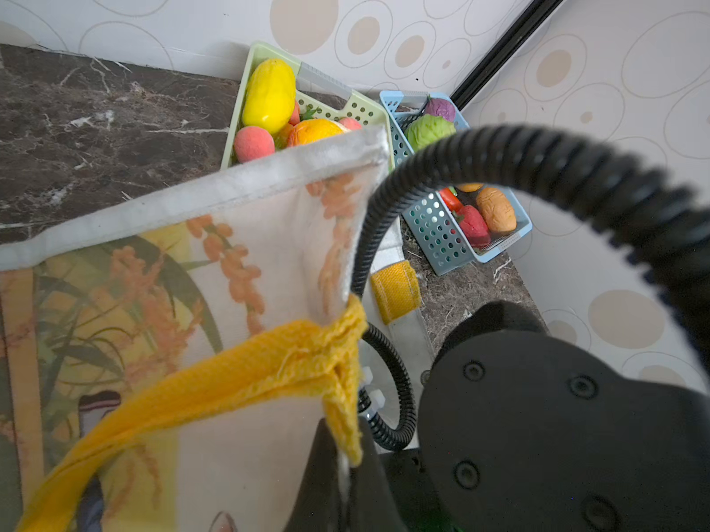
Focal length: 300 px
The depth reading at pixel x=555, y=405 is 8.2 cm.
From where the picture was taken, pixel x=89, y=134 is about 30.6 cm away.
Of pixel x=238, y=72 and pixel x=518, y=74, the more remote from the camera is pixel x=518, y=74.
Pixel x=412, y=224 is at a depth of 50.3 cm.
